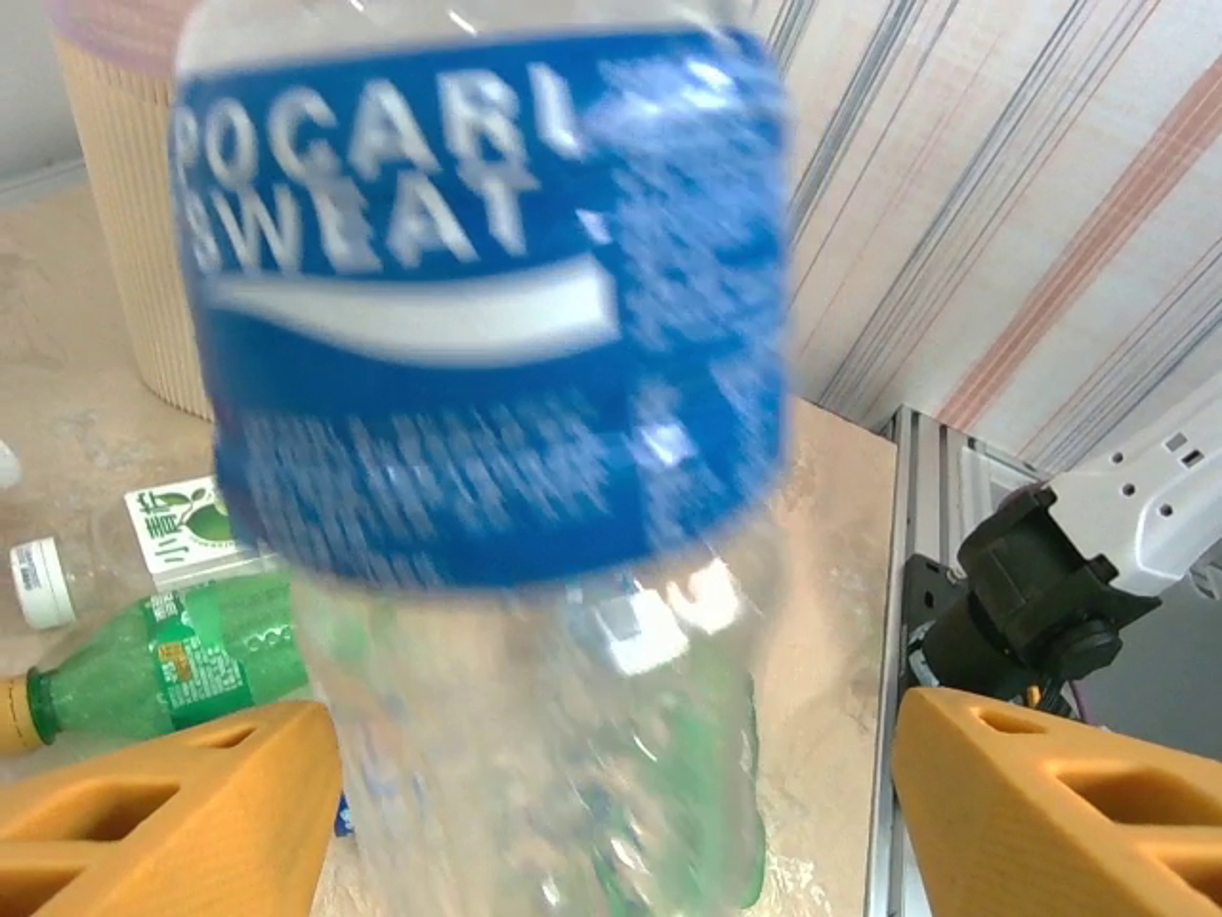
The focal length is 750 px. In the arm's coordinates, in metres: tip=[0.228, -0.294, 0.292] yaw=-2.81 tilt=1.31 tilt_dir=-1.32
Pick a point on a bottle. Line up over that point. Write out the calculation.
Bottle: at (480, 383)
Going straight down, the gripper lands at: (609, 725)
Error right in the picture ≈ -0.025 m
Error up in the picture ≈ 0.001 m
Picture right, in the arm's axes = (cos(yaw), sin(yaw)) = (cos(-2.81), sin(-2.81)) = (-0.946, -0.326)
Picture up, in the arm's axes = (-sin(yaw), cos(yaw)) = (0.326, -0.946)
Move = error right · picture right + error up · picture up = -0.025 · (-0.946, -0.326) + 0.001 · (0.326, -0.946) = (0.024, 0.007) m
New position = tip + move = (0.228, -0.294) + (0.024, 0.007) = (0.252, -0.287) m
Length of the move = √(0.024² + 0.007²) = 0.025 m
Lined up before moving (within 0.02 m)? 0.025 ≥ 0.02, so no
